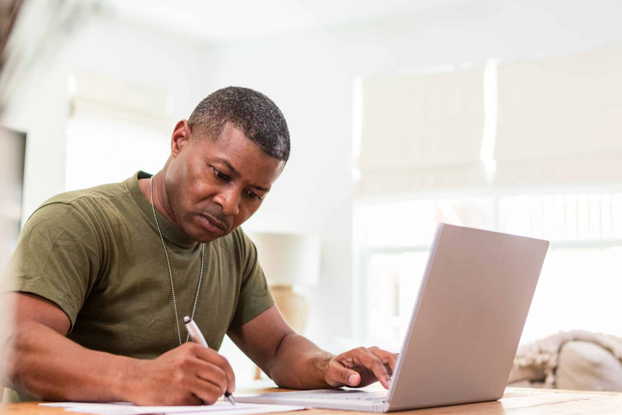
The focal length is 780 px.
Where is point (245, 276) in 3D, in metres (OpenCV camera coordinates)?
(-0.17, 0.17, 1.97)

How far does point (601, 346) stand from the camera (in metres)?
3.33

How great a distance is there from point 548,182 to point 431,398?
12.8ft

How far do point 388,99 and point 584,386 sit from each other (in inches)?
109

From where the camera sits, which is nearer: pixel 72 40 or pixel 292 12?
pixel 72 40

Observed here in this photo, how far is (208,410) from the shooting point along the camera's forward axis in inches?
39.6

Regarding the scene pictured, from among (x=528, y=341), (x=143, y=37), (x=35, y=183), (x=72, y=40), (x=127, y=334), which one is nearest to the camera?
(x=72, y=40)

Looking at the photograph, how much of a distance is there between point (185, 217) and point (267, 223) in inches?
161

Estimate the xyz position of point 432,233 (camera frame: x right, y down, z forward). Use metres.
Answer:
(0.79, 0.17, 5.09)

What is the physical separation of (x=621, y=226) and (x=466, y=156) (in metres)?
1.03

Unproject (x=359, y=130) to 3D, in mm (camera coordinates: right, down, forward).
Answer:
(341, -548, 5561)

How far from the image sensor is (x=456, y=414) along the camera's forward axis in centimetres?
108

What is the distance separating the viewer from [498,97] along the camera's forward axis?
199 inches

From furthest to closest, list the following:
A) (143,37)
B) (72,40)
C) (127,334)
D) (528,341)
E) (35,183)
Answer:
(143,37)
(35,183)
(528,341)
(127,334)
(72,40)

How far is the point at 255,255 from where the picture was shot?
2.00 m

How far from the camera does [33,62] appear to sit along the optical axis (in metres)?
0.38

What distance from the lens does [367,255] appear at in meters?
5.45

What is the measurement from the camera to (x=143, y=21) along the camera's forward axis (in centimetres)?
558

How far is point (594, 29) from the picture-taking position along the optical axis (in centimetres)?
481

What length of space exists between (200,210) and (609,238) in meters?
3.71

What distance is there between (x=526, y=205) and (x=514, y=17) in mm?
1207

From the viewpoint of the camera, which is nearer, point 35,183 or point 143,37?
point 35,183

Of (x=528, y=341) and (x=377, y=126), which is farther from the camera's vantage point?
(x=377, y=126)
